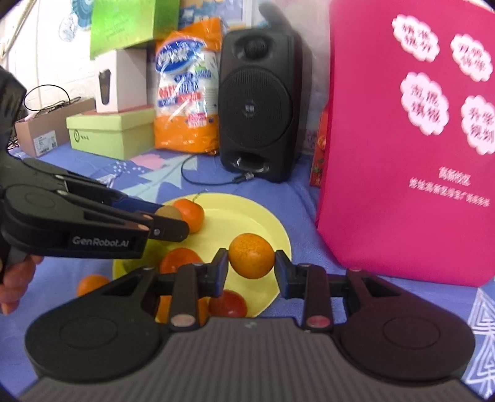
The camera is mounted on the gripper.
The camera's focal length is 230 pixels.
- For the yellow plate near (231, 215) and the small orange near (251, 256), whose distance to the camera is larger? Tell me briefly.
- The more distant is the yellow plate.
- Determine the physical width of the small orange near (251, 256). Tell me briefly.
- The small orange near (251, 256): about 2.8cm.
